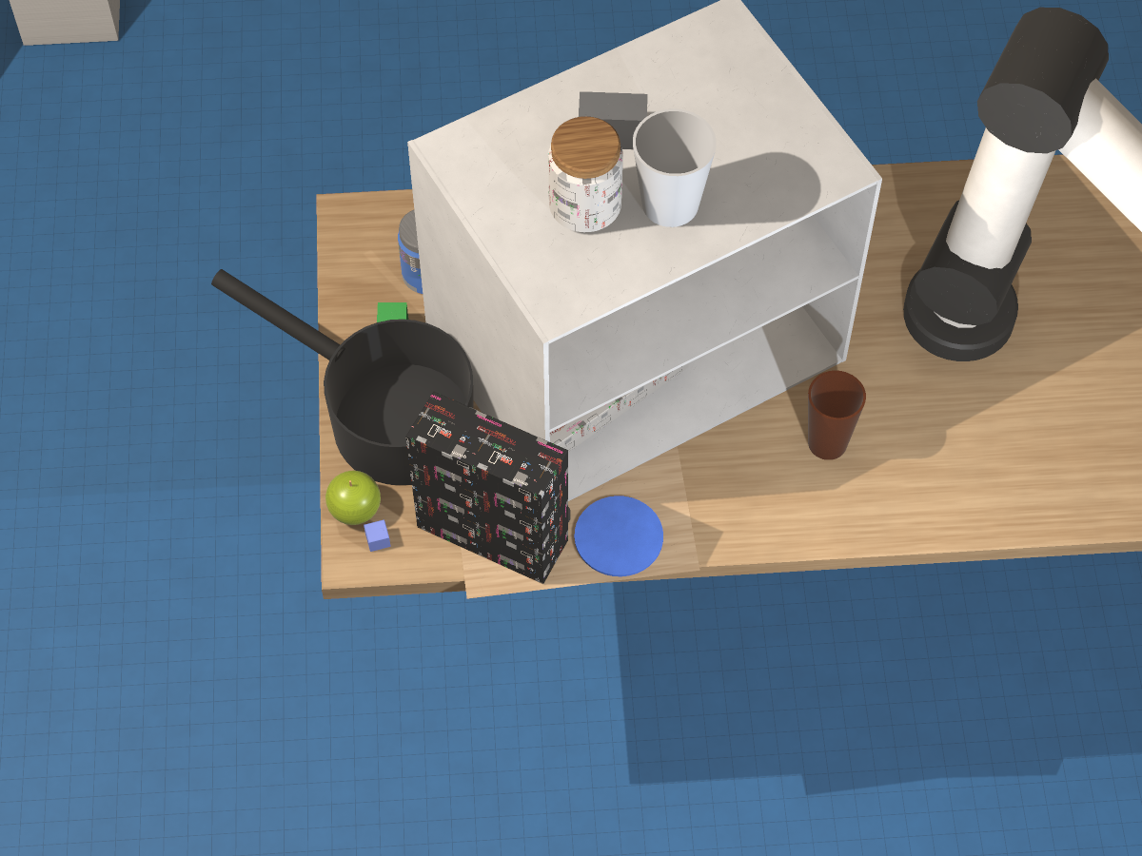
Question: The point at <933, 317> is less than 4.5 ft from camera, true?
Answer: no

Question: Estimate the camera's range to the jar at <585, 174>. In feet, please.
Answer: 7.5

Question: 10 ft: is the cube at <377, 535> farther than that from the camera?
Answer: no

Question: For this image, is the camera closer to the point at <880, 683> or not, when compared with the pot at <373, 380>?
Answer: no

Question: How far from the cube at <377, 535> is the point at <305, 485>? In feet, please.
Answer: 2.6

